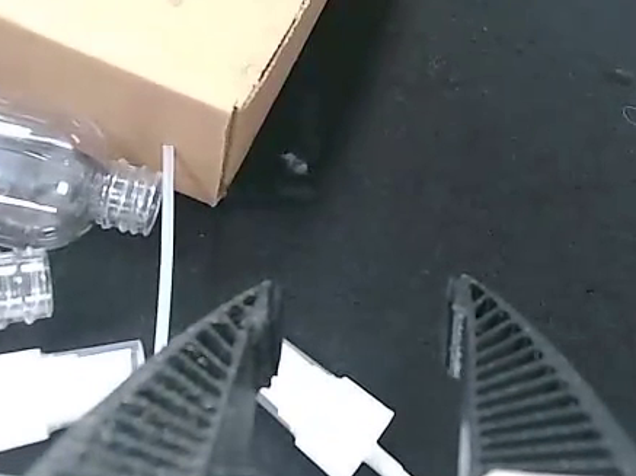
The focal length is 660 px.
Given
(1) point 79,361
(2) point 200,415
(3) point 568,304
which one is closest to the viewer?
(2) point 200,415

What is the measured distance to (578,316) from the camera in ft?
0.696

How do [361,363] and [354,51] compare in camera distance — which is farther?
[354,51]

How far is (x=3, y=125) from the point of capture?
0.169m

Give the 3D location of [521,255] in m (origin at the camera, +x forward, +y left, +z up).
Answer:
(0.217, -0.067, -0.006)

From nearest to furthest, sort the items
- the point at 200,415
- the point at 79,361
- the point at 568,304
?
the point at 200,415
the point at 79,361
the point at 568,304

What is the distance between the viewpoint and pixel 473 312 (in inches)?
4.53

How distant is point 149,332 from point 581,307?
0.134 m

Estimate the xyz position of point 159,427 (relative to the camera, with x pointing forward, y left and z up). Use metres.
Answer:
(0.093, 0.021, -0.025)

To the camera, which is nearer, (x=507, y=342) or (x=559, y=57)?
(x=507, y=342)

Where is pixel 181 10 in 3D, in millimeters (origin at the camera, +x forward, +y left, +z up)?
(230, 48, 80)

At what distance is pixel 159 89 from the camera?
15.6 centimetres

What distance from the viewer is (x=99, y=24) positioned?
22.2 centimetres

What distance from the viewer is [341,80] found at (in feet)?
0.758

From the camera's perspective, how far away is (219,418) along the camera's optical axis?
95 millimetres

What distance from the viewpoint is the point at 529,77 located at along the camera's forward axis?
0.248m

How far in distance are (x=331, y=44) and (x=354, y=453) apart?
0.457ft

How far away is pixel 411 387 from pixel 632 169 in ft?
0.398

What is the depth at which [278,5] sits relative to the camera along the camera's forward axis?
0.240 metres

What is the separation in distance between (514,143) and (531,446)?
164mm

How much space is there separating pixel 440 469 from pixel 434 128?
111mm

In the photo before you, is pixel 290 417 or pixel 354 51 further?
pixel 354 51

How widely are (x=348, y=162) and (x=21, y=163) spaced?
9.9 cm
